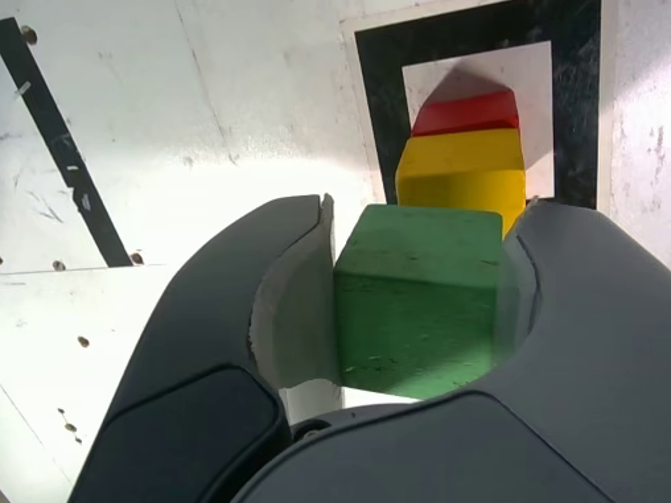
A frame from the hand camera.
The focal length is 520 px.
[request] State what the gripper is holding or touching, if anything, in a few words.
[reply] A green block
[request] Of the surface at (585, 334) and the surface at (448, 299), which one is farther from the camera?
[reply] the surface at (448, 299)
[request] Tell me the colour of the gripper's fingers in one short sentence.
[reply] The gripper's fingers are dark grey.
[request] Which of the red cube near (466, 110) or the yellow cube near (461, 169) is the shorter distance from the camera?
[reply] the yellow cube
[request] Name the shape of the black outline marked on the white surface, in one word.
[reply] Square
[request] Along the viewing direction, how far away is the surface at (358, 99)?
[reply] 239 millimeters
